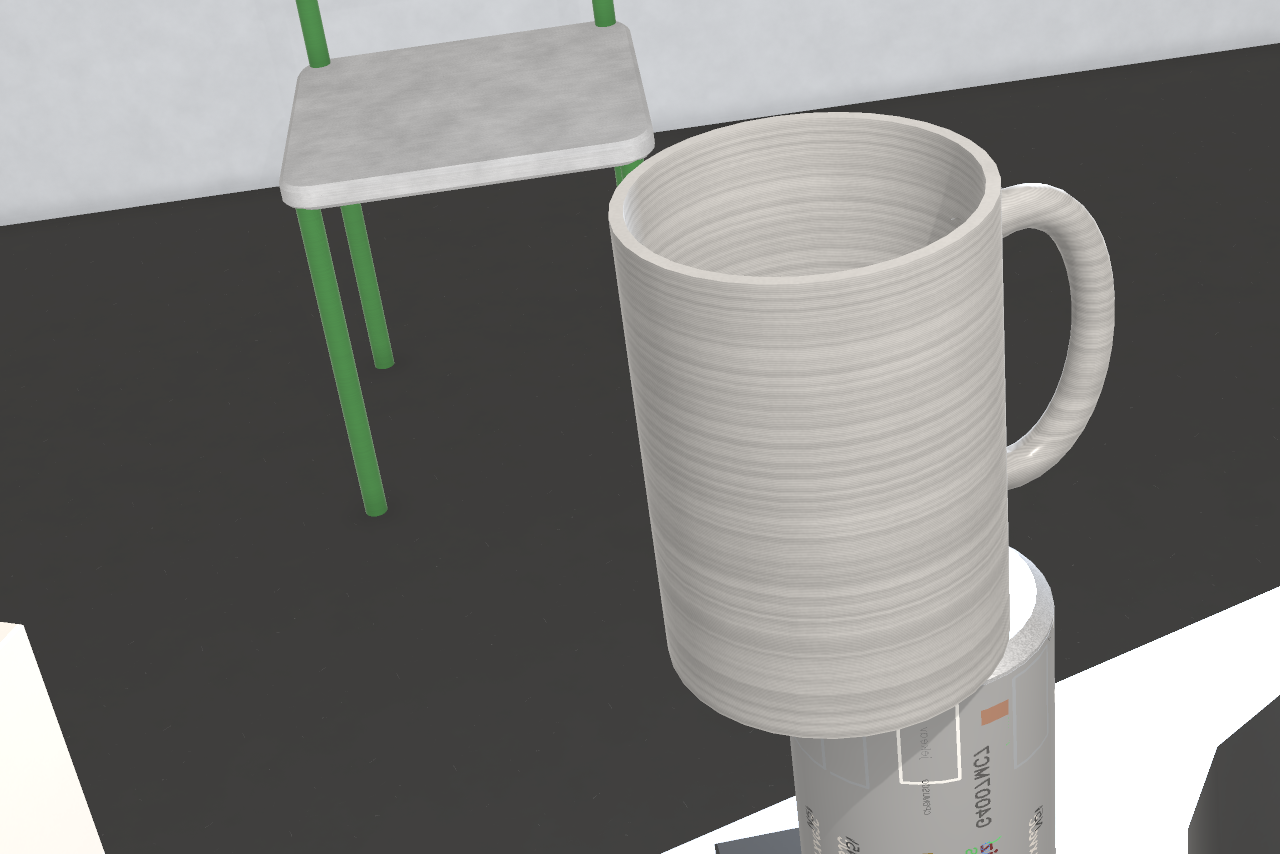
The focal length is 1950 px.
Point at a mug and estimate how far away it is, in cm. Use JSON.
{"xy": [838, 409], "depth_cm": 38.2}
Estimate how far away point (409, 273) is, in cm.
304.8
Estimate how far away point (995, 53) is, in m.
3.38
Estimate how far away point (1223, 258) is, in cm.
278.4
